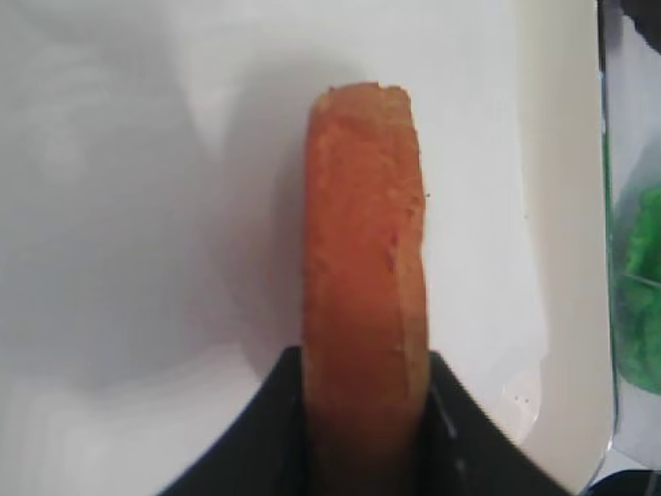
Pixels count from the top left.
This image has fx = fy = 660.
the spot at 123,220 range from camera (cm) = 14.5
the spot at 481,214 z distance from camera (cm) = 19.4
the spot at 479,283 distance to camera (cm) = 20.2
distance from the spot at 20,362 to the spot at 123,220 (cm) = 3.6
camera proximity the spot at 535,249 vs the spot at 20,362 = spot at 20,362
3D dist the spot at 481,214 to the spot at 333,454 (cm) = 11.7
estimated 3D distance, the spot at 535,249 to the spot at 479,283 (cm) = 2.2
